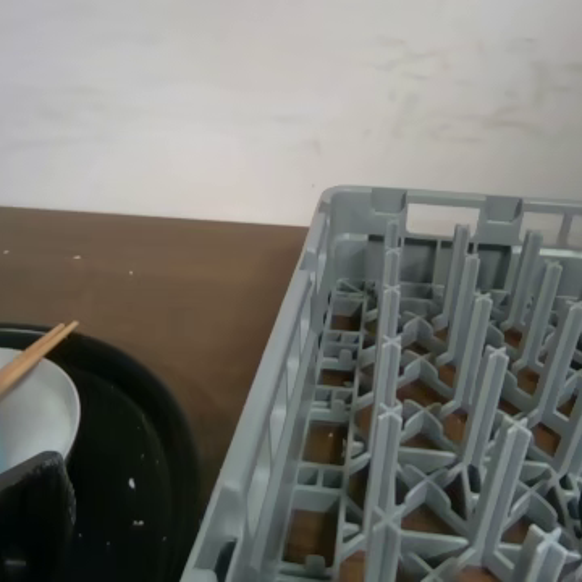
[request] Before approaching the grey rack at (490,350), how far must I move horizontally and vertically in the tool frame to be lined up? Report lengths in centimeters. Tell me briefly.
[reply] Go 8.5 cm right and 6.5 cm down.
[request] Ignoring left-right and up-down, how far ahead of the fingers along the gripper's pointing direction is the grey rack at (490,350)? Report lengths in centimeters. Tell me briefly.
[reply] 15.5 cm more.
